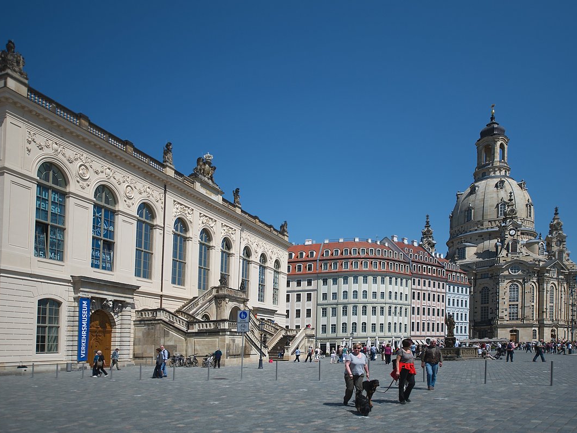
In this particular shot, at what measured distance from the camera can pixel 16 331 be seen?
29408mm

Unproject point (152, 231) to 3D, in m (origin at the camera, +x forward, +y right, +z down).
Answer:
(42.98, -9.56, 1.03)

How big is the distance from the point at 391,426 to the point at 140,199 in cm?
3129

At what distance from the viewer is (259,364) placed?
35227 mm

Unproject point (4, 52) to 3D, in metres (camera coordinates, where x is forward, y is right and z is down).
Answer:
(30.98, -14.40, -8.31)

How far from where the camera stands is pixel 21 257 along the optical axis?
30.2 metres

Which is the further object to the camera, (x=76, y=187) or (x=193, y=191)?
(x=193, y=191)

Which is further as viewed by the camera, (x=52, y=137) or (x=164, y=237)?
(x=164, y=237)

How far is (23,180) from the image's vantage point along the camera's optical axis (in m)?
30.8

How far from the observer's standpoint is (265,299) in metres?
63.8

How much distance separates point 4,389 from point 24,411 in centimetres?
684

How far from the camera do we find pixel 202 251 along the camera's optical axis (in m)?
50.2

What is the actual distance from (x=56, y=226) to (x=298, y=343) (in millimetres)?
25723

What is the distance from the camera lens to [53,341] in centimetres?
3215

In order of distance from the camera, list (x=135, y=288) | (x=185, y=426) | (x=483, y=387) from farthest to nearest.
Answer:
(x=135, y=288), (x=483, y=387), (x=185, y=426)

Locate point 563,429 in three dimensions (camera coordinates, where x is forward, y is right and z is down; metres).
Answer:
(12.46, 5.62, 4.36)

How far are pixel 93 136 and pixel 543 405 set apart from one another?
93.8 ft

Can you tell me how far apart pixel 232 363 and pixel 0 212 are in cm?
1666

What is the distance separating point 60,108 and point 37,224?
6.63 m

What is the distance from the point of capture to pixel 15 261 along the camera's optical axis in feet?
97.9

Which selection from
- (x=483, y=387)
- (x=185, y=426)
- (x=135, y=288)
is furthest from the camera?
(x=135, y=288)

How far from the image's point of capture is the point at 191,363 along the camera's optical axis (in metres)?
36.9

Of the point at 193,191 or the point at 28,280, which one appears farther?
the point at 193,191
